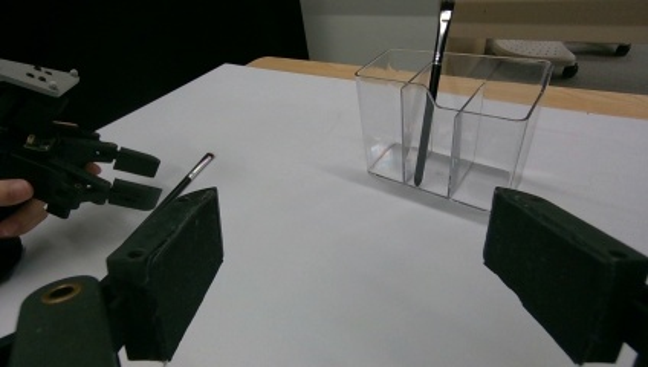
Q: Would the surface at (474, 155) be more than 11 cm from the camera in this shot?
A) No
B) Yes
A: B
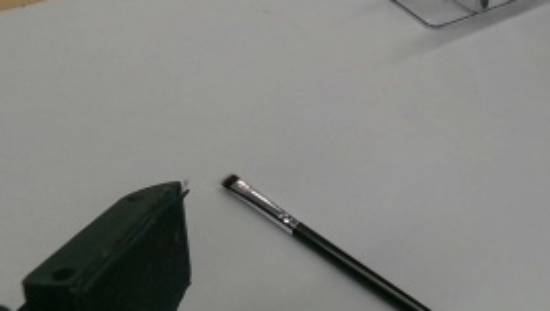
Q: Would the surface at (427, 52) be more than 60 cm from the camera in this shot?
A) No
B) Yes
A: A
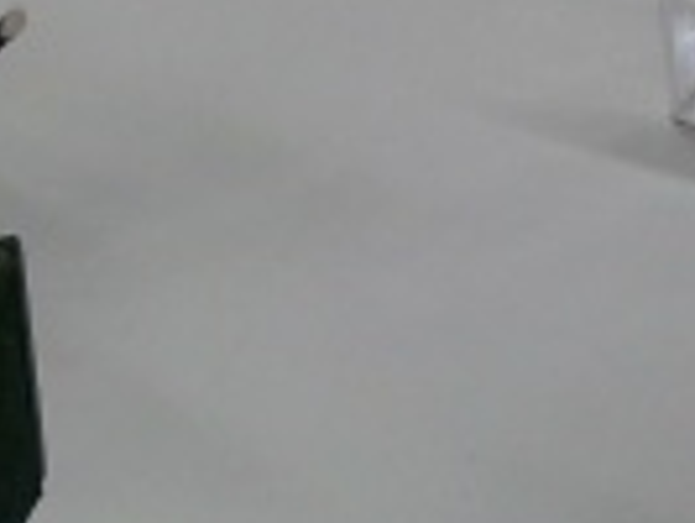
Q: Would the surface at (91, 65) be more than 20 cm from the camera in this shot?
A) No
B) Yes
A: B
